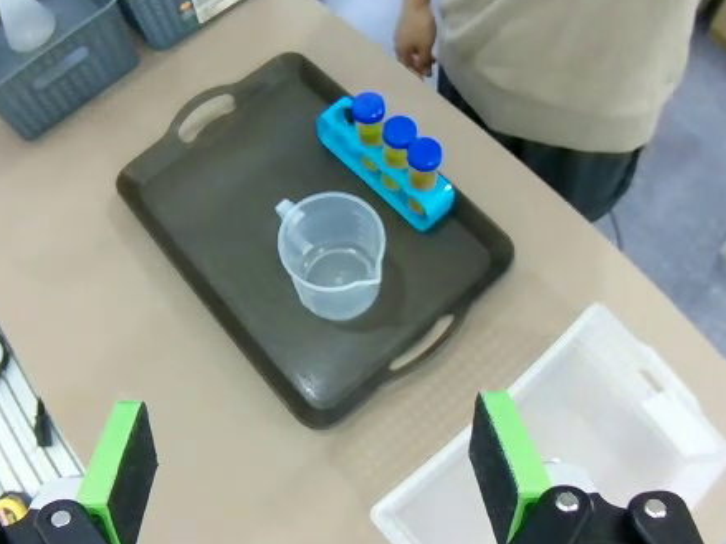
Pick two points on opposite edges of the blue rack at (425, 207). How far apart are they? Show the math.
Physical size ≈ 17.4 cm
Edges: (327, 109), (443, 215)
Apparent size = √((443 - 327)² + (215 - 109)²) = 157 px
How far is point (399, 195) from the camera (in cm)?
63.8
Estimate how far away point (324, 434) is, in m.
0.575
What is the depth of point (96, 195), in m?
0.722
